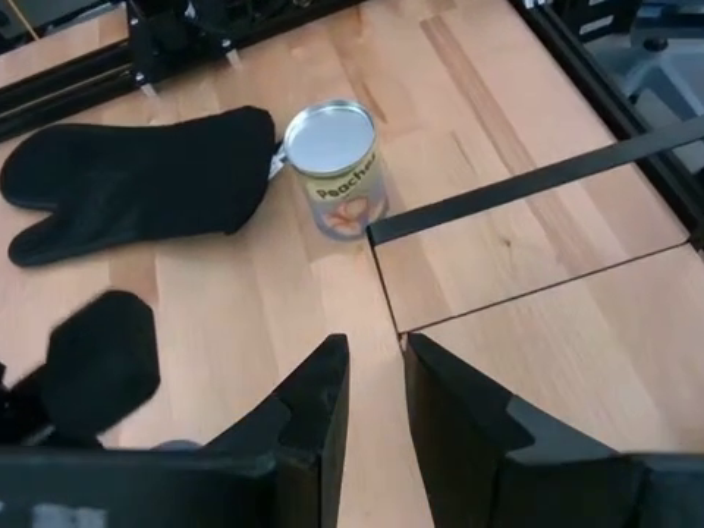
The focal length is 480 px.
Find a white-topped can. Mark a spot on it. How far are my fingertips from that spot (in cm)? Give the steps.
Where the fingertips would meet: pixel (373, 352), depth ≈ 11.0 cm
White-topped can: pixel (330, 138), depth ≈ 34.5 cm
Ahead = object depth − fingertip depth = 34.5 − 11.0 = 23.5 cm
Right of the fingertips ≈ -0.9 cm
Down from the fingertips ≈ -11.4 cm
Distance = √(ahead² + right² + down²) = √(23.5² + (-0.9)² + (-11.4)²) = 26.1 cm
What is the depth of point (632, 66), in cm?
123.2
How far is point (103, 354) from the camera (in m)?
0.182
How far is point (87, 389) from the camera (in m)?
0.181
